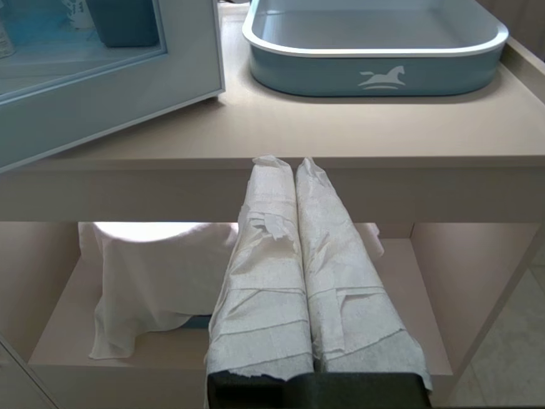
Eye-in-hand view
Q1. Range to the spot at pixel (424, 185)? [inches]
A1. It's 17.7 in away.

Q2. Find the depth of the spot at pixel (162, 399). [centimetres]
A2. The depth is 85.4 cm.

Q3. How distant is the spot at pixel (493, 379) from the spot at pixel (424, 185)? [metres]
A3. That's roughly 0.988 m.

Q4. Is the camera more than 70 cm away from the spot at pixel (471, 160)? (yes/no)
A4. no

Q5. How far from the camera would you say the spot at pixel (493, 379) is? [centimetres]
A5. I'd say 116.2 cm.

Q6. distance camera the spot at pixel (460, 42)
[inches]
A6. Approximately 24.5 in.

